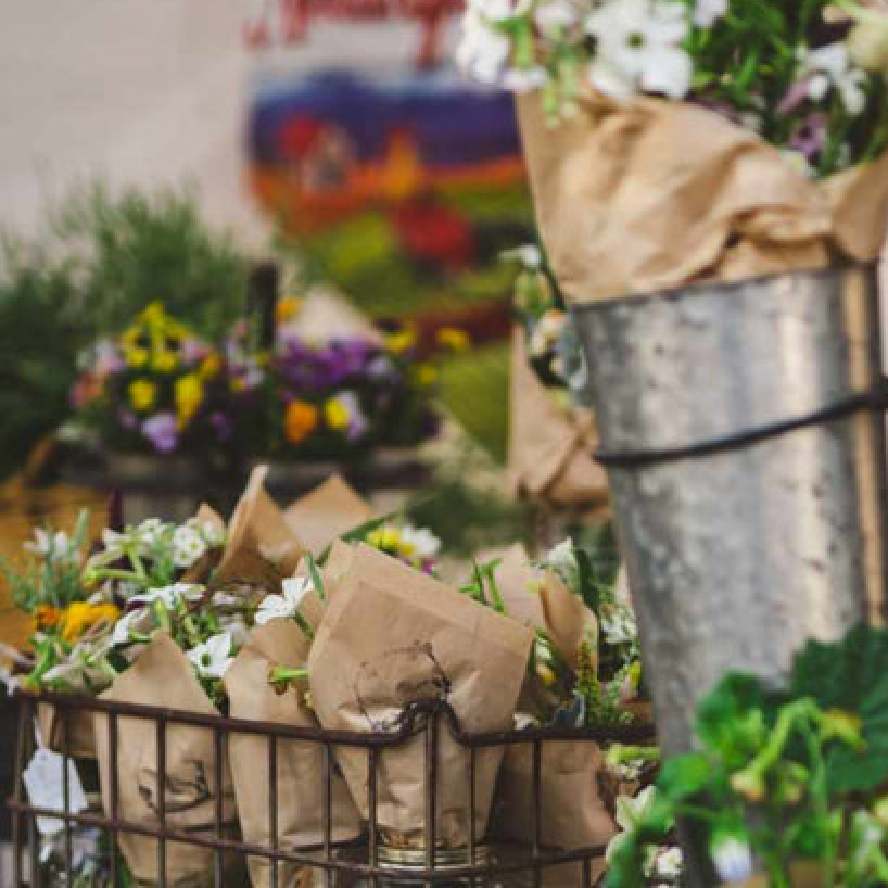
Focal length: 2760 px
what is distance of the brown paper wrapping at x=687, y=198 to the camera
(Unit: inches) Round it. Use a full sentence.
In camera coordinates, the brown paper wrapping at x=687, y=198 has a depth of 53 inches.
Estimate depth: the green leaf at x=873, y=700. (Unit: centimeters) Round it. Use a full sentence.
Along the camera's viewing axis, the green leaf at x=873, y=700 is 134 centimeters out.
